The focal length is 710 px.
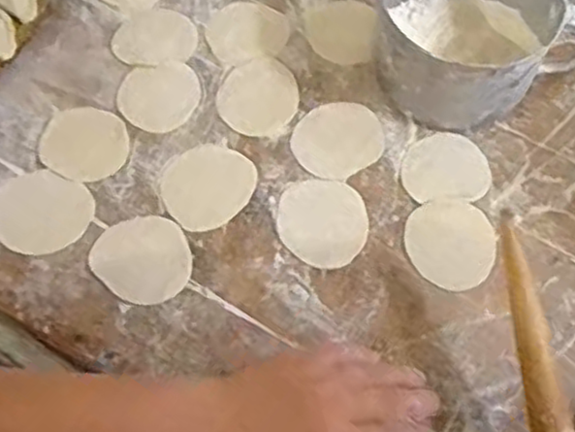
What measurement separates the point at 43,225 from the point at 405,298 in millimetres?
278

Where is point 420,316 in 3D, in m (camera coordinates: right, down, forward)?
(0.098, 0.074, 0.523)

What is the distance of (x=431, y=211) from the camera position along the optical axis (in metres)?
0.557

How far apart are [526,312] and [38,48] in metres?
0.448

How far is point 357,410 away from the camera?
417 mm

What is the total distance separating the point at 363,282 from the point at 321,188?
0.084m

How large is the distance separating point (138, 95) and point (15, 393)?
0.987 ft

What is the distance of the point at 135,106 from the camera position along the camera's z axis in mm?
603

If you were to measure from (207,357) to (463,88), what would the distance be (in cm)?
27.5

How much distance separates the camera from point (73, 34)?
628mm

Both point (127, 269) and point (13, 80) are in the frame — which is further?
point (13, 80)

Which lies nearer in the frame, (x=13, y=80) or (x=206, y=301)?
(x=206, y=301)

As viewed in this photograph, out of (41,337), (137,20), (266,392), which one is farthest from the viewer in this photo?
(137,20)

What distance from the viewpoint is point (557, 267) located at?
1.772ft

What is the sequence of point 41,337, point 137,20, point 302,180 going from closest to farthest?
point 41,337 → point 302,180 → point 137,20

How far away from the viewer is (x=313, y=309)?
0.526m

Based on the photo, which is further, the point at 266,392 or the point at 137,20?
the point at 137,20

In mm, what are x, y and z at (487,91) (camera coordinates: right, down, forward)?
(153, -95, 541)

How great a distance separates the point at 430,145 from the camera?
0.587 m

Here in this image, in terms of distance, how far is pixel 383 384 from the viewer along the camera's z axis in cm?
43.6

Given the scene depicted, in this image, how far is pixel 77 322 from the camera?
51.6 cm

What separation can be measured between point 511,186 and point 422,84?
4.36 inches

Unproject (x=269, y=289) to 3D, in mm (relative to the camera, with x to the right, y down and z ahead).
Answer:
(-13, 55, 533)
